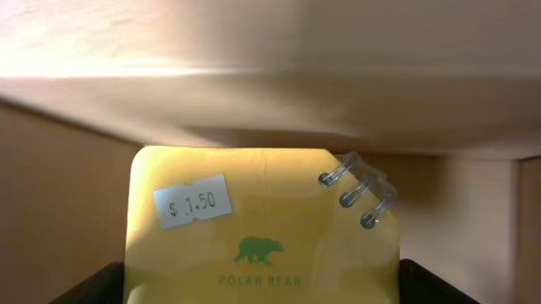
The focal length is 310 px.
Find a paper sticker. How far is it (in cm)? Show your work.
Location: (197, 201)
Edges: (157, 210), (227, 193)
Apparent size = √((227 − 157)² + (210 − 193)²) = 72 px
Physical size ≈ 2.0 cm
Depth = focal length × physical size / apparent size = 310 × 2.0 / 72 = 8.6 cm
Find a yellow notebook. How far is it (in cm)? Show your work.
Location: (260, 270)
Edges: (127, 247), (398, 247)
Apparent size = 398 − 127 = 271 px
Physical size ≈ 7.3 cm
Depth = focal length × physical size / apparent size = 310 × 7.3 / 271 = 8.4 cm
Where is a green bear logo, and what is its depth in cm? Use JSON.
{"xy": [255, 246], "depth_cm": 8.4}
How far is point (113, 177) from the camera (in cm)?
15.1
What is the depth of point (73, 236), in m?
0.13
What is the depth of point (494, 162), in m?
0.14
